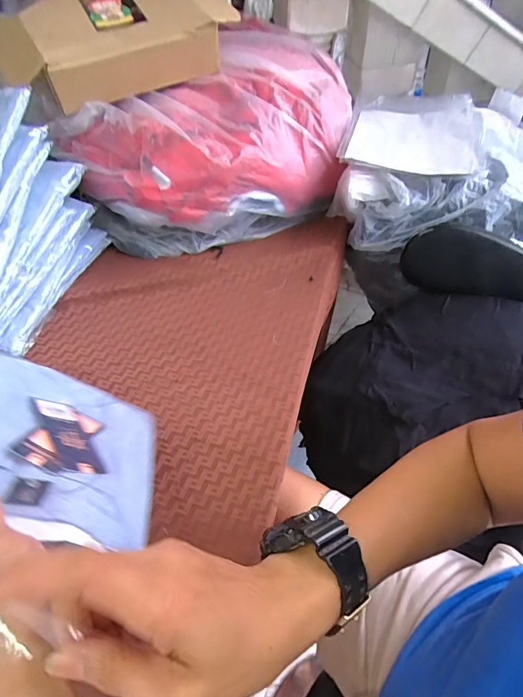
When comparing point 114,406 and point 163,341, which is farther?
point 163,341

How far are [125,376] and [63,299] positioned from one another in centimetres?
20.7

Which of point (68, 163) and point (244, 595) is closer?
point (244, 595)

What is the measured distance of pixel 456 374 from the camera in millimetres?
566

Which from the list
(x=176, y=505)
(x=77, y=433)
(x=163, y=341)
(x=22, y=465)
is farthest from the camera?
(x=163, y=341)

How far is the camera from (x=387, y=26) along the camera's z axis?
32.73 inches

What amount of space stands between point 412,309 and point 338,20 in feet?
2.223

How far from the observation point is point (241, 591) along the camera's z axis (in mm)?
213

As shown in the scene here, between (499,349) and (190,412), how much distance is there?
1.440 ft

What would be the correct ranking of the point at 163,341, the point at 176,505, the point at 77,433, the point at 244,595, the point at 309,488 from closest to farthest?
the point at 244,595 → the point at 77,433 → the point at 176,505 → the point at 309,488 → the point at 163,341

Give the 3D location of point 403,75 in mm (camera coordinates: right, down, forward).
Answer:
(327, -626, 937)

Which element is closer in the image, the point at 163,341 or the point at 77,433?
the point at 77,433

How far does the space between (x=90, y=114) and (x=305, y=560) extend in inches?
27.16

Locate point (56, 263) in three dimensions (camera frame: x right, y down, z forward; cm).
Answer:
(-32.0, -13.2, 63.7)

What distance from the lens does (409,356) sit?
0.609 m

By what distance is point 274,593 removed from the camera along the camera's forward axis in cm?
22.5

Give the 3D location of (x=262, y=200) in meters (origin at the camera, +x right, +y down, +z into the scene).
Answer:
(0.002, -0.253, 0.698)

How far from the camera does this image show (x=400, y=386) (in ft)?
1.913

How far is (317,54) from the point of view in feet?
2.566

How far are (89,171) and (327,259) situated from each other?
0.417 m

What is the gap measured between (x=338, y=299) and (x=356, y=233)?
56.0 centimetres

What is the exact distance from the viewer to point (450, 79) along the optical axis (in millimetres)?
920

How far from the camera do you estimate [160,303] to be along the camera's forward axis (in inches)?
27.40
